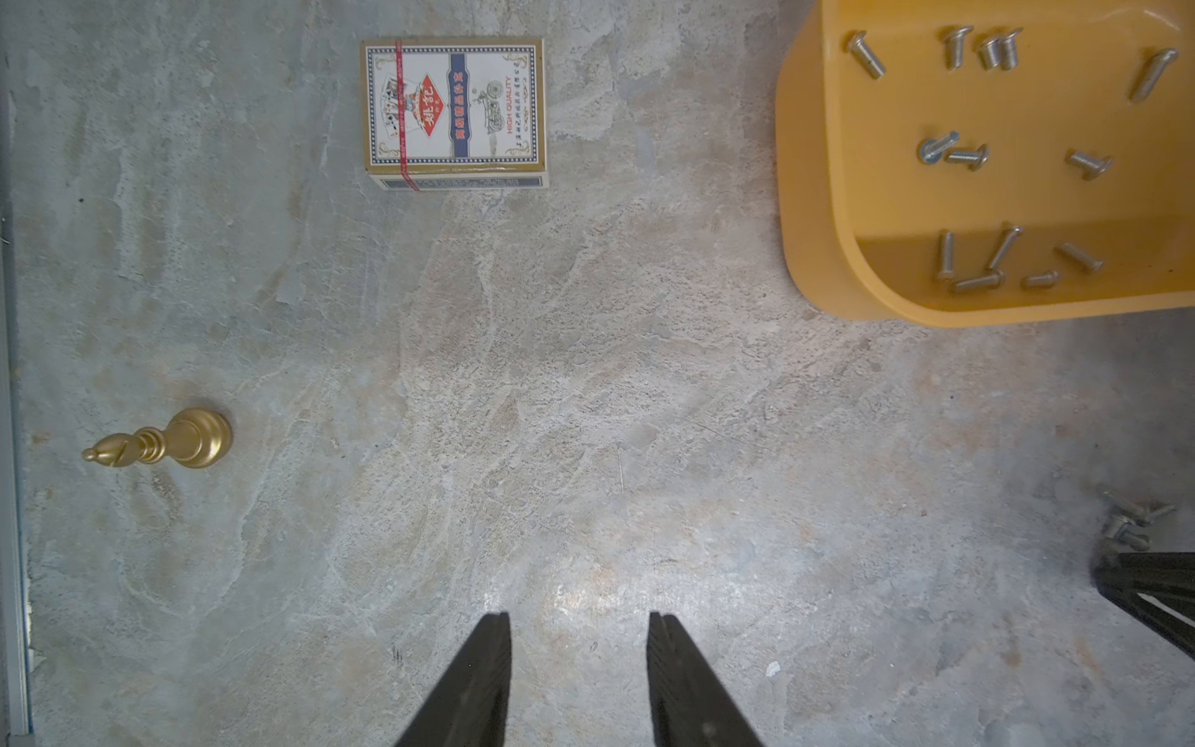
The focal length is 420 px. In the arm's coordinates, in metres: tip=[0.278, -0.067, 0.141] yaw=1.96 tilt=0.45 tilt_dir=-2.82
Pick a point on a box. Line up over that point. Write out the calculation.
Box: at (454, 117)
Where the gripper would land: (574, 486)
Error right in the picture ~ -0.057 m
Error up in the picture ~ 0.172 m
Picture right, in the arm's axes = (cos(yaw), sin(yaw)) = (cos(1.96), sin(1.96)) = (-0.379, 0.925)
Picture up, in the arm's axes = (-sin(yaw), cos(yaw)) = (-0.925, -0.379)
Move = error right * picture right + error up * picture up = -0.057 * (-0.379, 0.925) + 0.172 * (-0.925, -0.379) = (-0.137, -0.118) m
Goal = tip + move = (0.278, -0.067) + (-0.137, -0.118) = (0.141, -0.185) m
Distance to move = sqrt((-0.137)**2 + (-0.118)**2) = 0.181 m
Lined up to begin with (within 0.02 m)? 0.181 >= 0.02, so no
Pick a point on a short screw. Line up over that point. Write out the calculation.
Short screw: at (856, 45)
Where the gripper would land: (574, 486)
Error right in the picture ~ 0.143 m
Error up in the picture ~ 0.212 m
Picture right, in the arm's axes = (cos(yaw), sin(yaw)) = (cos(1.96), sin(1.96)) = (-0.379, 0.925)
Picture up, in the arm's axes = (-sin(yaw), cos(yaw)) = (-0.925, -0.379)
Move = error right * picture right + error up * picture up = 0.143 * (-0.379, 0.925) + 0.212 * (-0.925, -0.379) = (-0.250, 0.052) m
Goal = tip + move = (0.278, -0.067) + (-0.250, 0.052) = (0.028, -0.015) m
Distance to move = sqrt((-0.250)**2 + 0.052**2) = 0.255 m
Lined up to begin with (within 0.02 m)? 0.255 >= 0.02, so no
